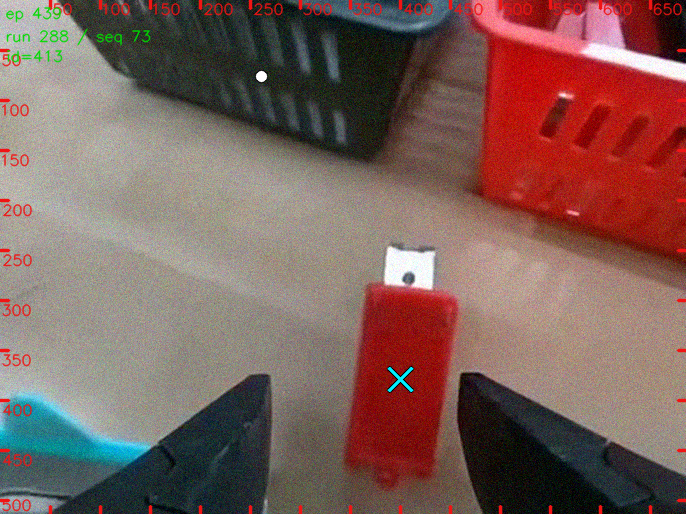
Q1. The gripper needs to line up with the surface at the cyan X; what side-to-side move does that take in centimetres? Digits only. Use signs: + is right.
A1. 0.4

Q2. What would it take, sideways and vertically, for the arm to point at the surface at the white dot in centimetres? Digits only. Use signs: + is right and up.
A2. -2.5, 6.1

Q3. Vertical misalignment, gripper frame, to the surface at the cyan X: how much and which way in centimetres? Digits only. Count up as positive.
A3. 0.8

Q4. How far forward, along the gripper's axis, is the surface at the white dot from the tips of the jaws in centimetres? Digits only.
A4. 4.6

